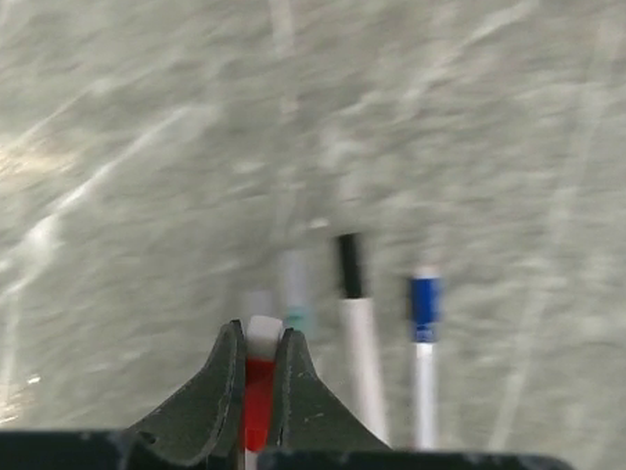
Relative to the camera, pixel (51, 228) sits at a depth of 0.218 metres.
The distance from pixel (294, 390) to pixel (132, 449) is 0.060 metres.
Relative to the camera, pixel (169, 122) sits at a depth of 0.234 metres.
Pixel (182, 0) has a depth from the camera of 0.235 metres.
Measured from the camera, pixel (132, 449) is 0.038 metres away.
